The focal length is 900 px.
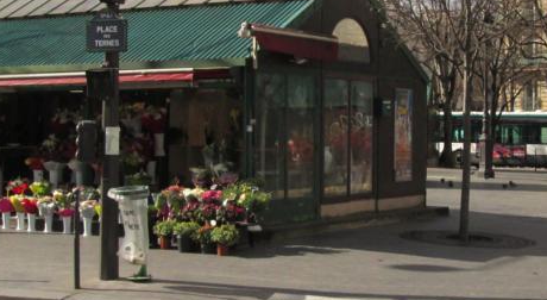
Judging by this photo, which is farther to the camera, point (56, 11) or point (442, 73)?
point (442, 73)

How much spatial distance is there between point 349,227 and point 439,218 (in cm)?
337

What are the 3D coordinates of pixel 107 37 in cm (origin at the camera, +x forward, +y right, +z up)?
(1038, -191, 129)

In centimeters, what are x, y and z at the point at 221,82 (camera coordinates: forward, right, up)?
(1390, -80, 104)

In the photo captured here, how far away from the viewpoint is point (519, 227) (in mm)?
17089

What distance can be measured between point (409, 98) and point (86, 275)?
29.0 ft

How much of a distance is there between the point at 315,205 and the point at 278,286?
4711mm

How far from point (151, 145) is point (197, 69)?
9.93ft

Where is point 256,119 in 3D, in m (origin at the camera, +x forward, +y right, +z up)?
(13.77, -0.26, 0.46)

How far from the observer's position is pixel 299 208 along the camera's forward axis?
1487 cm

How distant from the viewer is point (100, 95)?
34.0 ft

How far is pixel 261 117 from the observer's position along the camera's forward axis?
45.6 ft

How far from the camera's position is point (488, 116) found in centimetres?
3641

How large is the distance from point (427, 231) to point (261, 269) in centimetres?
521

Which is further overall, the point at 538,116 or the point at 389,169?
the point at 538,116

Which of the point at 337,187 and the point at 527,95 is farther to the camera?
the point at 527,95

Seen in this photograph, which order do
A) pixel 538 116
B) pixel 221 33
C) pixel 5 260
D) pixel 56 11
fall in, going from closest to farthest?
pixel 5 260 → pixel 221 33 → pixel 56 11 → pixel 538 116

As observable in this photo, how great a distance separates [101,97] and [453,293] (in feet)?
15.1

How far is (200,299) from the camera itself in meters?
9.79

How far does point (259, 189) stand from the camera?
13.8 m

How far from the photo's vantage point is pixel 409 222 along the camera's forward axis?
17.6 m

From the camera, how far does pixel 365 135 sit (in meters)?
16.6

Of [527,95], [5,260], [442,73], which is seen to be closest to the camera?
[5,260]
